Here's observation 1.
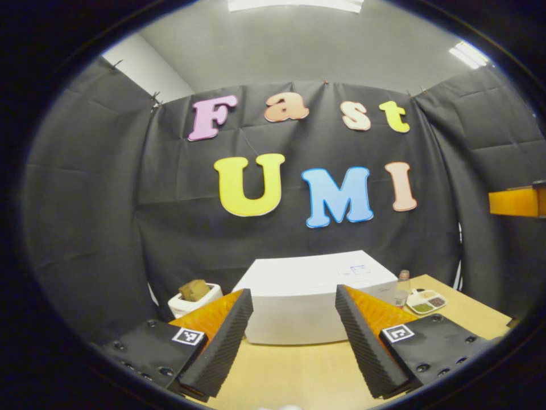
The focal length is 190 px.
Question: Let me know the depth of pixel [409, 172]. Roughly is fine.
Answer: About 855 millimeters.

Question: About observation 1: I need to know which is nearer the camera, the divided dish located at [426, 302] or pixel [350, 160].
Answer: The divided dish located at [426, 302].

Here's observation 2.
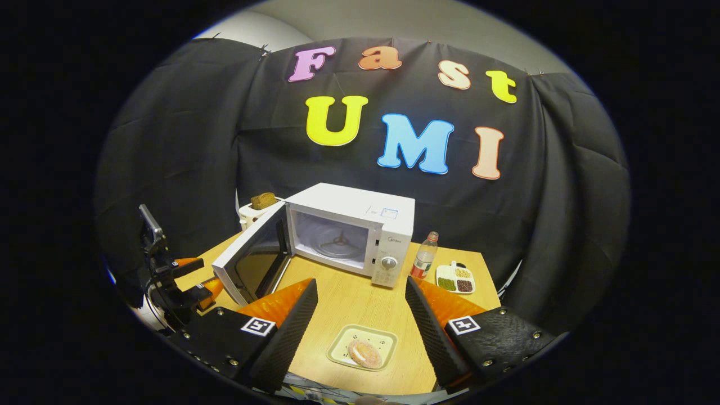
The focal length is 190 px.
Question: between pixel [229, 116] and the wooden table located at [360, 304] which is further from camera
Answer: Pixel [229, 116].

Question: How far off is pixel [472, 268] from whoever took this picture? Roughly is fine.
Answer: About 614 millimeters.

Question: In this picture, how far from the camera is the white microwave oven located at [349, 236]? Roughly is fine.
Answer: About 581 millimeters.

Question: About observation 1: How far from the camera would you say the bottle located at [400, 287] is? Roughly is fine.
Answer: About 409 millimeters.

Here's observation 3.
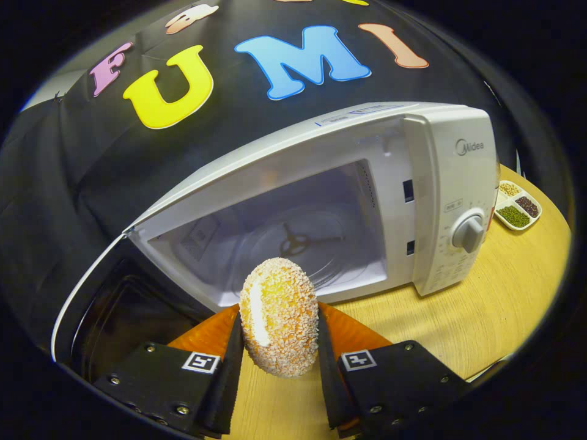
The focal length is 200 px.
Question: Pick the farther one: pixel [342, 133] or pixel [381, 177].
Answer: Pixel [381, 177].

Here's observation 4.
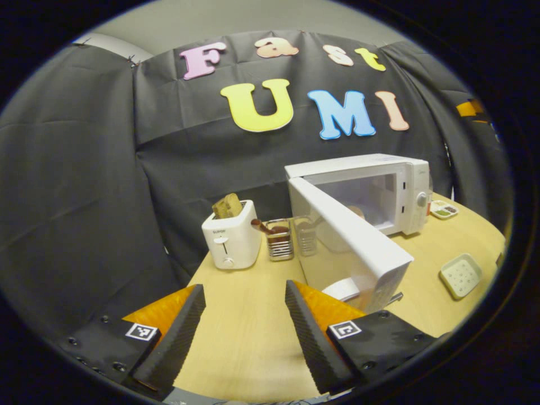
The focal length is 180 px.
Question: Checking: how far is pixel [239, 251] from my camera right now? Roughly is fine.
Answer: About 470 millimeters.

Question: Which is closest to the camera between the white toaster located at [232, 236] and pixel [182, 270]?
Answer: The white toaster located at [232, 236].

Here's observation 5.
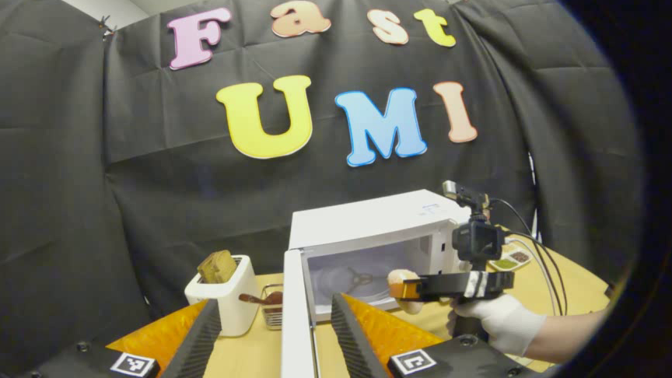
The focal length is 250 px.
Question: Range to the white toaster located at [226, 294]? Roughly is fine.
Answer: About 453 millimeters.

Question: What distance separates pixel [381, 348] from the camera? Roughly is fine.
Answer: About 85 millimeters.

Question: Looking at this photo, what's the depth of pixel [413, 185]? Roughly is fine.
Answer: About 994 millimeters.

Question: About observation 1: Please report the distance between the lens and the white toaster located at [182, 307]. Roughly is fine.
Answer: About 453 millimeters.

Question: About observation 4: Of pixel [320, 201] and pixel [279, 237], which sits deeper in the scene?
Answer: Pixel [279, 237].

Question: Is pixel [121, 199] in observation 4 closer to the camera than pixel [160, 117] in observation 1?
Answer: Yes.

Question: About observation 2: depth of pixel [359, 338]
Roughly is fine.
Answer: About 326 millimeters.

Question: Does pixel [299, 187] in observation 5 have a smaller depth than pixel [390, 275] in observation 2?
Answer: No.

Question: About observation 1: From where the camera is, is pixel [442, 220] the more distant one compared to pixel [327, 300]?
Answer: Yes.

